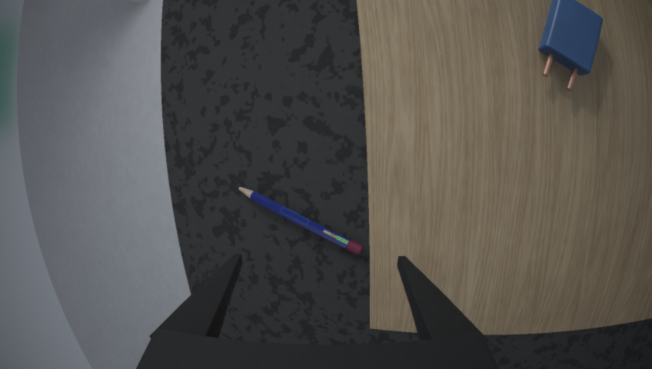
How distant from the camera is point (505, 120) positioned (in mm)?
167

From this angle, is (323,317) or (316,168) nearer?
(316,168)

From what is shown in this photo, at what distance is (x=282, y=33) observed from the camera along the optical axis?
0.20 metres

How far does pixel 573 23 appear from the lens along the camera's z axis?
121mm

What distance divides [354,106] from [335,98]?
1.4 cm

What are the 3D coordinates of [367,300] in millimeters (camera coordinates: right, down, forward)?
(33, 93, 228)

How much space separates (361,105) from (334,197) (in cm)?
6.8

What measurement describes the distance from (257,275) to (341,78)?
0.18 metres

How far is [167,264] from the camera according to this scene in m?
1.58

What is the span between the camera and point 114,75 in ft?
4.70

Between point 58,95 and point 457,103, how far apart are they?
289.4 cm

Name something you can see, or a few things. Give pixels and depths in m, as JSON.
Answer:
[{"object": "pencil", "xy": [303, 221], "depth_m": 0.222}, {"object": "charger", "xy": [570, 38], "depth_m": 0.125}]

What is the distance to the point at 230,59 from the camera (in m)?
0.22

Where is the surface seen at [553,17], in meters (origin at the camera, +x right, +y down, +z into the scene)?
(0.138, -0.101, 0.127)

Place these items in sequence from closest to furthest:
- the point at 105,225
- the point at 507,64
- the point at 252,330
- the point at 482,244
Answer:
1. the point at 507,64
2. the point at 482,244
3. the point at 252,330
4. the point at 105,225

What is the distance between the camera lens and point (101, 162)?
64.39 inches

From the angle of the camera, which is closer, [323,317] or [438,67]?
[438,67]

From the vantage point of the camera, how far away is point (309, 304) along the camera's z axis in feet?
0.81
